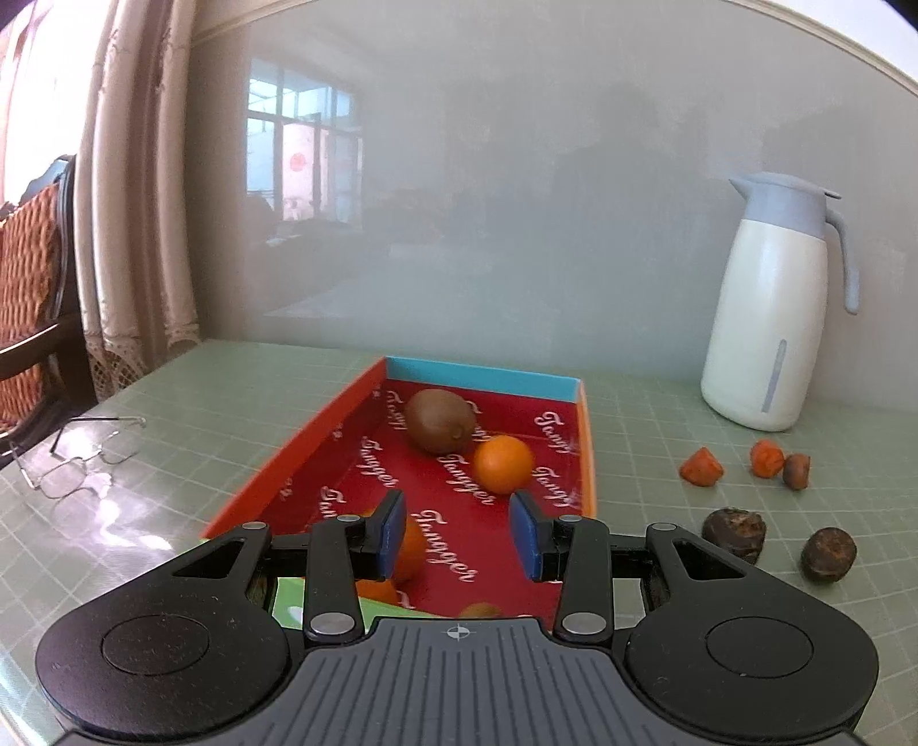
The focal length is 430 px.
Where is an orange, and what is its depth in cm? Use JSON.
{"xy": [504, 464], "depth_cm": 27.3}
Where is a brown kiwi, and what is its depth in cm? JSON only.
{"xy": [440, 421], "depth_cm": 30.7}
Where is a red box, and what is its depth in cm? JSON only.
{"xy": [322, 459], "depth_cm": 26.6}
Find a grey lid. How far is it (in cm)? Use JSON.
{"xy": [786, 205], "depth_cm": 28.8}
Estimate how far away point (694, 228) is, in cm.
41.7
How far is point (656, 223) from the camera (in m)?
0.427
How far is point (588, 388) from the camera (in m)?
0.452
